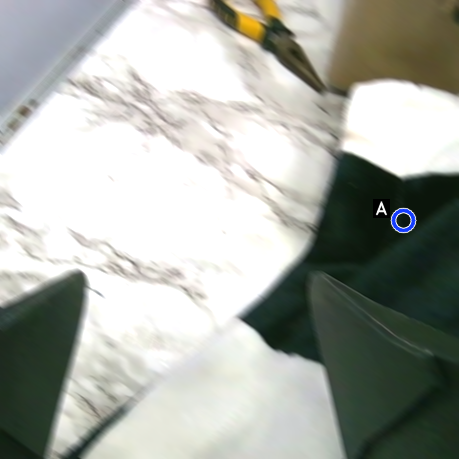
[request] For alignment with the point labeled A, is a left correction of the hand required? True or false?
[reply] false
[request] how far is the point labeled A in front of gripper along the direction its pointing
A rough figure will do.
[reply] around 67 mm
